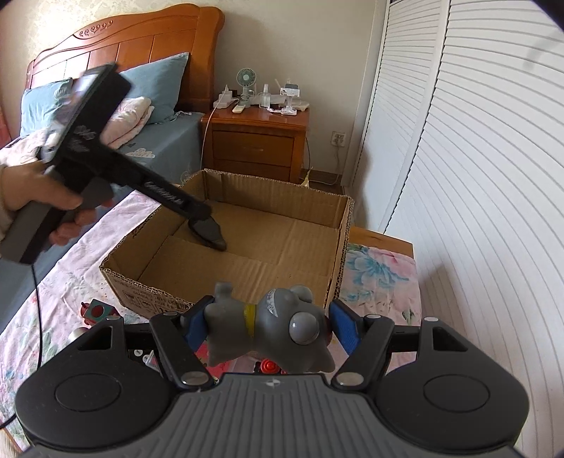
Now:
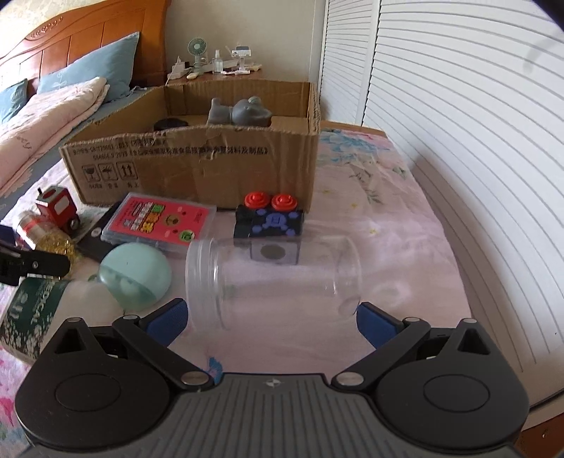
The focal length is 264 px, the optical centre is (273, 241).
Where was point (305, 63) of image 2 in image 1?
[353, 107]
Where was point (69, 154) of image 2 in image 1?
[110, 278]
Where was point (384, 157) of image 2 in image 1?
[399, 293]
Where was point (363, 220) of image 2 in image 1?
hidden
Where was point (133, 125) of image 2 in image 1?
[169, 222]
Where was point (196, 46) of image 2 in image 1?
[245, 77]
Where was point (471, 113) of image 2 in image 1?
[498, 252]
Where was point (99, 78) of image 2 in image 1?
[143, 99]
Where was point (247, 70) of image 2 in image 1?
[294, 111]
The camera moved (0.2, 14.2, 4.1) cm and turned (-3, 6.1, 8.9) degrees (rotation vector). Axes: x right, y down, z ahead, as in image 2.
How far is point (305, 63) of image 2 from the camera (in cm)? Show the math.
Same point in image 1: (353, 107)
Lens distortion: too large to triangulate
Estimated depth ≈ 122.9 cm
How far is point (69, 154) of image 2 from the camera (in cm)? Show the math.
Same point in image 1: (110, 278)
Lens distortion: too large to triangulate
Estimated depth ≈ 18.9 cm
